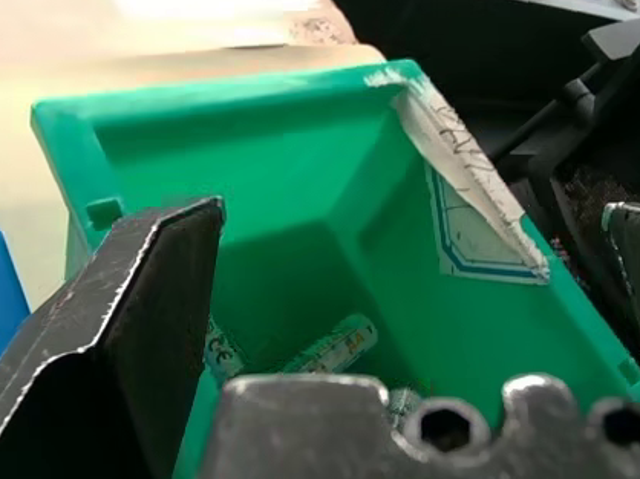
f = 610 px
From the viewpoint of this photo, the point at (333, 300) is 26.6 cm away.
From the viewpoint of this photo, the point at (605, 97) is 82.4 cm away.
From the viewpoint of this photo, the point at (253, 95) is 19.5 cm away.
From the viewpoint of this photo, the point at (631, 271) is 9.4 cm away.
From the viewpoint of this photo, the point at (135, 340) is 6.6 cm away.
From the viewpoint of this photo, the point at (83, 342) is 6.0 cm away.
